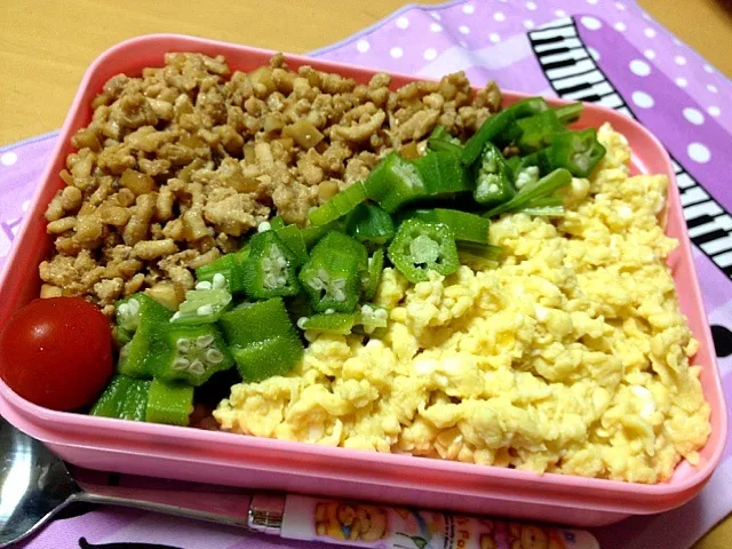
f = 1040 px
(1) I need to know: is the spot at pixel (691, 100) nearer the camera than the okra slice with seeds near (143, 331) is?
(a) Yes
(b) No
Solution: (b)
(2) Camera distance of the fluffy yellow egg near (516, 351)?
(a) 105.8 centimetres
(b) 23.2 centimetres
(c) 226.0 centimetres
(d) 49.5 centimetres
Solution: (b)
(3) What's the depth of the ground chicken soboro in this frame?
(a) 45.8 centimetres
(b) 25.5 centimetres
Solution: (b)
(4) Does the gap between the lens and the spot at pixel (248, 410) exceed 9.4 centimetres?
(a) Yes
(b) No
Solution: (a)
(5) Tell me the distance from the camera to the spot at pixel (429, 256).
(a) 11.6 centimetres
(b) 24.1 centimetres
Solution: (b)
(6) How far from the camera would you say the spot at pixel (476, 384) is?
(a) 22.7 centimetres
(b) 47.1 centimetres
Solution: (a)
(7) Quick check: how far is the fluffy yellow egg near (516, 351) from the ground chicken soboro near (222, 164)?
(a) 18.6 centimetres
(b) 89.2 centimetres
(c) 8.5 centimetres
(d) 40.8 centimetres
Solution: (c)
